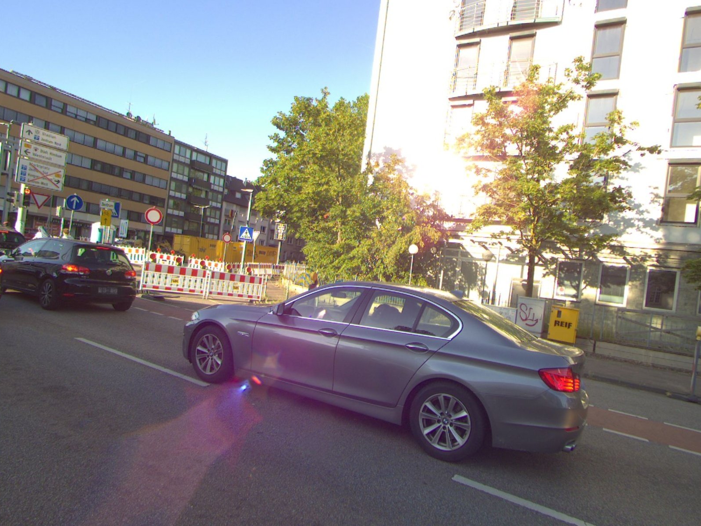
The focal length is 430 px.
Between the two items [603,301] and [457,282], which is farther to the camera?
[457,282]

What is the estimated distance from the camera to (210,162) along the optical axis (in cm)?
7564

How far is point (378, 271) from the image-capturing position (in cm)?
1782

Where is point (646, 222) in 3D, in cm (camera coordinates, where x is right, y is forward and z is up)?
(1142, 1663, 149)

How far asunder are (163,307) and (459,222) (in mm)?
13466

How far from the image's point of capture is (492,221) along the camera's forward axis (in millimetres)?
16798

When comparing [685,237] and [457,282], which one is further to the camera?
[457,282]

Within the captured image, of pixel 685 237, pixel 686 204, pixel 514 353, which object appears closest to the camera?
pixel 514 353

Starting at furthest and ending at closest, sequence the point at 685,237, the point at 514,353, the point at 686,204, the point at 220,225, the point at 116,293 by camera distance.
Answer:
1. the point at 220,225
2. the point at 686,204
3. the point at 685,237
4. the point at 116,293
5. the point at 514,353

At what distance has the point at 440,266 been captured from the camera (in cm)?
2046

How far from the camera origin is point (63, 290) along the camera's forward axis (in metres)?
8.70

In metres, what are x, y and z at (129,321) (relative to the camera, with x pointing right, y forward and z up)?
(-4.61, 9.02, -1.17)

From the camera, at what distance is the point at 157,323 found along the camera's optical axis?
932 centimetres

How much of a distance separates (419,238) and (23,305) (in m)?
12.0

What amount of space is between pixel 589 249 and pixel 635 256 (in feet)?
5.21

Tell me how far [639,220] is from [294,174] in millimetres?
14448

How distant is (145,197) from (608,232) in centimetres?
6441

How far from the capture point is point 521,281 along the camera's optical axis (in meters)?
16.4

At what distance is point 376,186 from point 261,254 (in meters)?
35.1

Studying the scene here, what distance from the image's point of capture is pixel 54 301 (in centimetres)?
879

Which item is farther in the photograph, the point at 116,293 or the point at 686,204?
the point at 686,204

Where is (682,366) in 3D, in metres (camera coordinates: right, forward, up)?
(8.84, 11.37, -2.65)

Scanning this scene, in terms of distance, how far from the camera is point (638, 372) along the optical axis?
10.7 metres
